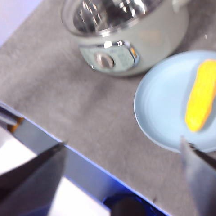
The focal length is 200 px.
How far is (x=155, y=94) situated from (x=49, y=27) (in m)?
0.49

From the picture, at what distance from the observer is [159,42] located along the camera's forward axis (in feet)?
1.19

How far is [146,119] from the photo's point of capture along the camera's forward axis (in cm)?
36.7

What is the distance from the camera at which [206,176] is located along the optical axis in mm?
97

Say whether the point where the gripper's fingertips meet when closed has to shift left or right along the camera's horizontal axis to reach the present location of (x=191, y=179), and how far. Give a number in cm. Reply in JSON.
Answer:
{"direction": "right", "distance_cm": 3.6}

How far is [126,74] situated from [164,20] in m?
0.12

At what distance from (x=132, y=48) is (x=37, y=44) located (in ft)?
1.45

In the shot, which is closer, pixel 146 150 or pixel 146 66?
pixel 146 150

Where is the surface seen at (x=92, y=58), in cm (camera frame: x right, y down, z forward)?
(-2.9, -9.5, 39.5)

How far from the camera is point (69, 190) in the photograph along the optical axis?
395mm

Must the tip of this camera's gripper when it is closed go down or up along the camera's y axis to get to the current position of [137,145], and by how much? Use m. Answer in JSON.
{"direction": "down", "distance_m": 0.043}

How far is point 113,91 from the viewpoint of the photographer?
450 mm

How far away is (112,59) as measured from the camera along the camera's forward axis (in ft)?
1.23

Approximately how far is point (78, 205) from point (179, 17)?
38.5 cm

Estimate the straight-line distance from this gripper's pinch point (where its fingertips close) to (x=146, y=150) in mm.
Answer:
230

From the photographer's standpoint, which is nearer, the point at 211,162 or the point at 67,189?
the point at 211,162

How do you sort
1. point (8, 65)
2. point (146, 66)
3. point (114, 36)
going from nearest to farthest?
point (114, 36) → point (146, 66) → point (8, 65)

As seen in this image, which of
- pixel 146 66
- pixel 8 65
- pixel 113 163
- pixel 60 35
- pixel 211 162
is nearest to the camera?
pixel 211 162

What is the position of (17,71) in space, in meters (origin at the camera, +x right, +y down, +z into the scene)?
(-0.276, -0.112, 0.653)

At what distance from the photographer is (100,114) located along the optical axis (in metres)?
0.43

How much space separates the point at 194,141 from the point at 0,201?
0.986 ft

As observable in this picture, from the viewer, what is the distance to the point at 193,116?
1.005ft

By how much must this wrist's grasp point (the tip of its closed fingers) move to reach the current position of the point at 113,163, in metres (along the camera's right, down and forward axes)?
(-0.001, 0.074, 0.234)

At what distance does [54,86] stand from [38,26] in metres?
0.33

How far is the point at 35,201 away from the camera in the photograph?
0.314 ft

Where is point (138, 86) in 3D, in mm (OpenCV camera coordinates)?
(59, -42, 391)
